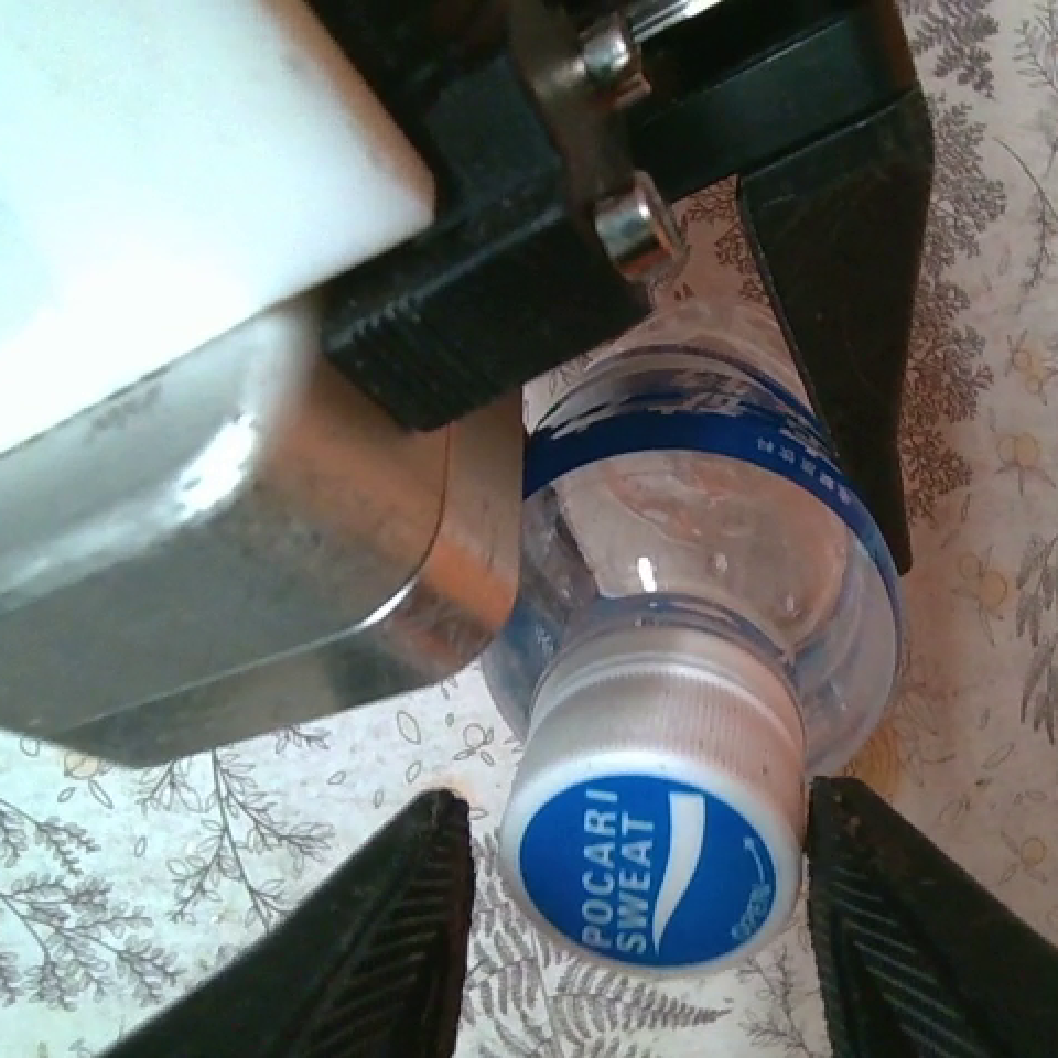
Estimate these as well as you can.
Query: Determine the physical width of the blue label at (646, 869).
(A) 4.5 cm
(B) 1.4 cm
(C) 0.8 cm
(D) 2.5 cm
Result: D
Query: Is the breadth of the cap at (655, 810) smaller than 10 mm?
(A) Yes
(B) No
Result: B
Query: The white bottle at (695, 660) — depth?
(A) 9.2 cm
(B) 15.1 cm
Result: A
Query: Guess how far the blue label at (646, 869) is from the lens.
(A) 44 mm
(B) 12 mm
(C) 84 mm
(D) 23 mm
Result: C
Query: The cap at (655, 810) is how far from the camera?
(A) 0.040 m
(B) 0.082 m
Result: B
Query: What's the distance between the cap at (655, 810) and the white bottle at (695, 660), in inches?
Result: 0.7 in
